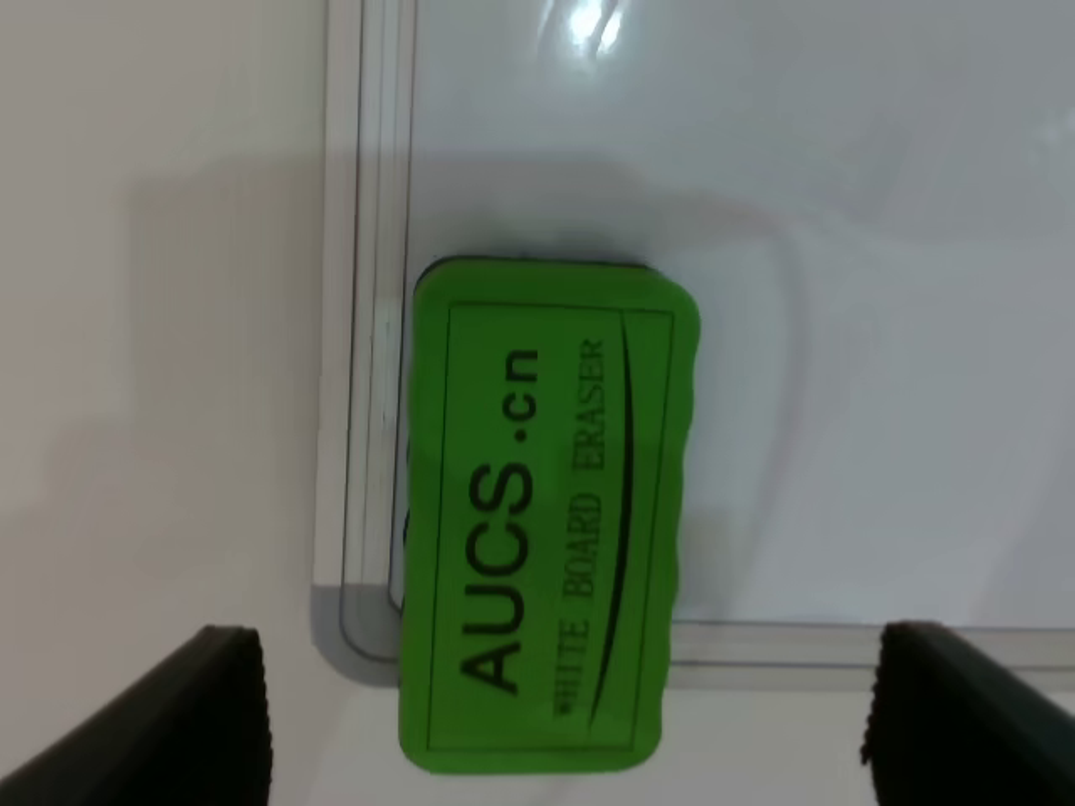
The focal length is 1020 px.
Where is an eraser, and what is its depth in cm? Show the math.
Location: (540, 521)
Opposite edges: (411, 513), (678, 525)
Apparent size = sqrt((678 - 411)^2 + (525 - 513)^2) = 267 px
Physical size ≈ 5.5 cm
Distance = focal length * physical size / apparent size = 1020 * 5.5 / 267 = 21.0 cm
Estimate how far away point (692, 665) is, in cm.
25.6
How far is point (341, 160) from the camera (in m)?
0.211
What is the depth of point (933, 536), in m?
0.254
